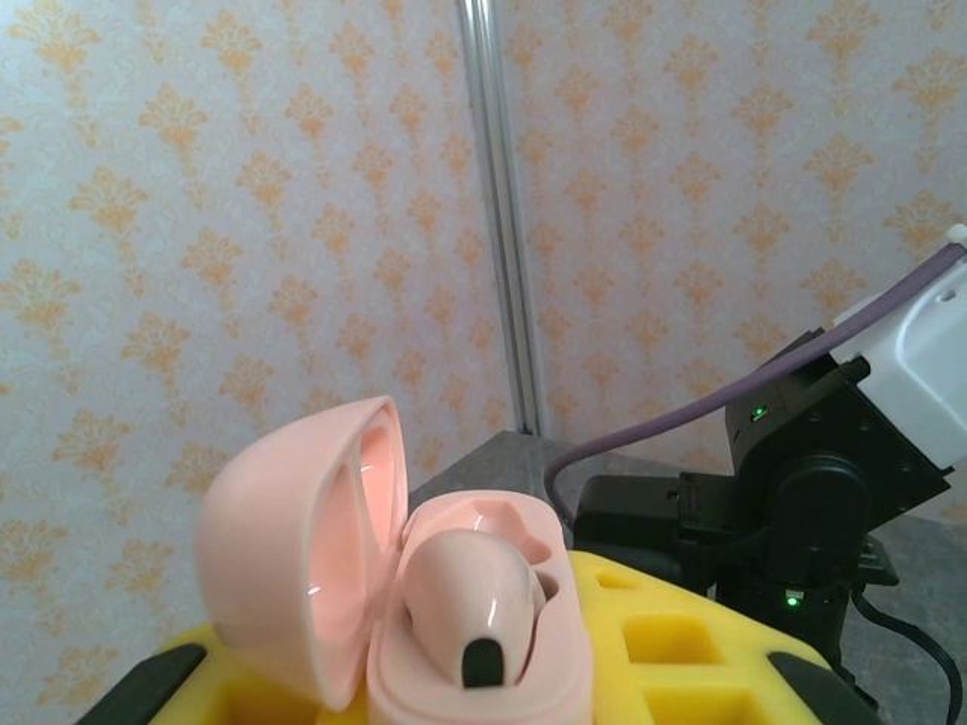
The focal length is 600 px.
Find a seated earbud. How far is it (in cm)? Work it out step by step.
Position in the image: (472, 589)
Endpoints: (447, 678), (490, 533)
Span in the image = sqrt((490 - 447)^2 + (678 - 533)^2) = 151 px
Real span ≈ 1.6 cm
Distance = focal length * real span / span in the image = 600 * 1.6 / 151 = 6.4 cm
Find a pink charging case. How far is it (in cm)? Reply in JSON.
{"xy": [307, 542], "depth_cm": 5.4}
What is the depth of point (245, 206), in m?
0.570
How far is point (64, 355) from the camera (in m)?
0.468
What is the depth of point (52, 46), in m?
0.444
